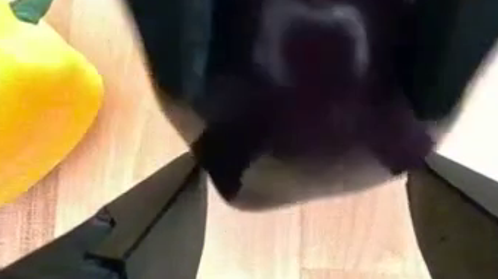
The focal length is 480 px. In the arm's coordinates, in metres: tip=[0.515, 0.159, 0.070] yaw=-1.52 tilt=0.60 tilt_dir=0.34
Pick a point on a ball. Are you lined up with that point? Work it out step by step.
Ball: pixel (303, 48)
Going straight down, the gripper lands at: (315, 172)
Error right in the picture ≈ 0.002 m
Error up in the picture ≈ 0.019 m
Picture right, in the arm's axes = (cos(yaw), sin(yaw)) = (cos(-1.52), sin(-1.52)) = (0.051, -0.999)
Picture up, in the arm's axes = (-sin(yaw), cos(yaw)) = (0.999, 0.051)
Move = error right × picture right + error up × picture up = 0.002 × (0.051, -0.999) + 0.019 × (0.999, 0.051) = (0.019, -0.001) m
New position = tip + move = (0.515, 0.159) + (0.019, -0.001) = (0.534, 0.158) m
Length of the move = √(0.019² + (-0.001)²) = 0.019 m
Lined up (within 0.02 m)? 0.019 < 0.02, so yes
